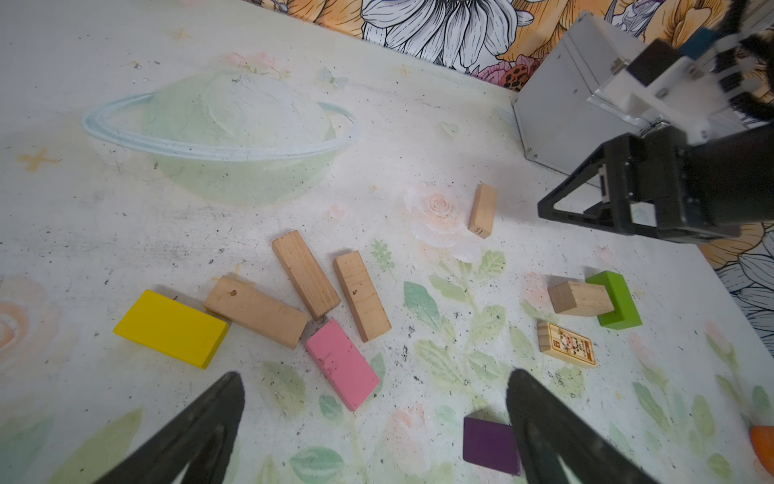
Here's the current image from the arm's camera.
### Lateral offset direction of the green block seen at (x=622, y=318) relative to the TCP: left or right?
right

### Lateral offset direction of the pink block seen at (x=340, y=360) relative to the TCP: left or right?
left

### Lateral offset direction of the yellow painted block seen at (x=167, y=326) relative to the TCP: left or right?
left

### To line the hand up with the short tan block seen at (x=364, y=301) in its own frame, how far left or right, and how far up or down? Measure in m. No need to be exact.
left by 0.01 meters and down by 0.07 meters

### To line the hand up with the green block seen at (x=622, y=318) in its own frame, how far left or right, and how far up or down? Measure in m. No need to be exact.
right by 0.29 meters and down by 0.14 meters

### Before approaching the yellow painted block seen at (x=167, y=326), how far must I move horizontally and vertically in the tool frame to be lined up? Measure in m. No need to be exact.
left by 0.14 meters and down by 0.05 meters

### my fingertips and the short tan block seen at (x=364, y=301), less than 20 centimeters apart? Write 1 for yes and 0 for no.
1

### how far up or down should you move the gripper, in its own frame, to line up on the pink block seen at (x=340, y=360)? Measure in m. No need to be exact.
down by 0.09 meters

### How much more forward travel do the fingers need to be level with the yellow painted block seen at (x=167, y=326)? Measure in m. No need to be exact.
approximately 0.08 meters

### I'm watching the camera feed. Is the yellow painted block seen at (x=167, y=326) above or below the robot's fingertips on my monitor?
above

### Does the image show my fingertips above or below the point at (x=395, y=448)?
above

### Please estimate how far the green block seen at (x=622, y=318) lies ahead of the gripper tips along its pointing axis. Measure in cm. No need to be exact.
approximately 18 centimeters

